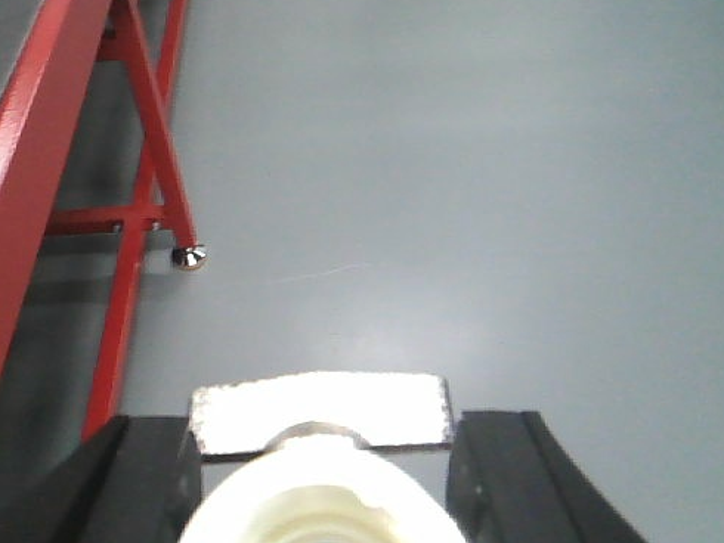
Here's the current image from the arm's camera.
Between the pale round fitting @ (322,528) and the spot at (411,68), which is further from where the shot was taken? spot at (411,68)
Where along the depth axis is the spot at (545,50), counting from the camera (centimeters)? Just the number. 206
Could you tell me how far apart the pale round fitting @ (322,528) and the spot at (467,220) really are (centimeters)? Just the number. 156
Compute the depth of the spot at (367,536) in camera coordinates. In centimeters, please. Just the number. 9
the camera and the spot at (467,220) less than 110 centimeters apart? No
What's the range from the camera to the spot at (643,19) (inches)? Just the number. 84
